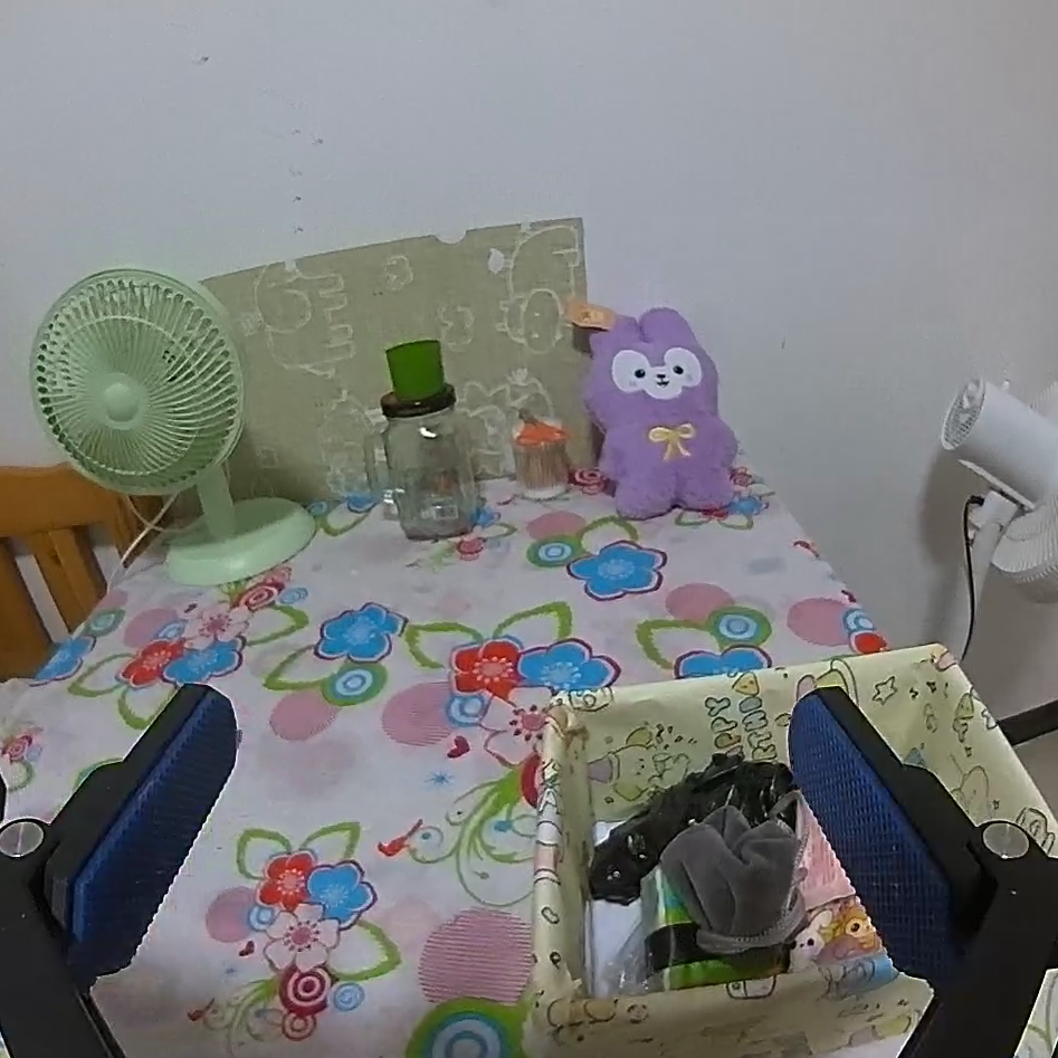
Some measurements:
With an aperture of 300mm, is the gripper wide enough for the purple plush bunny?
Yes.

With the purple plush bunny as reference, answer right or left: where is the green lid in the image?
Left.

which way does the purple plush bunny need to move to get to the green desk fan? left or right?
Left.

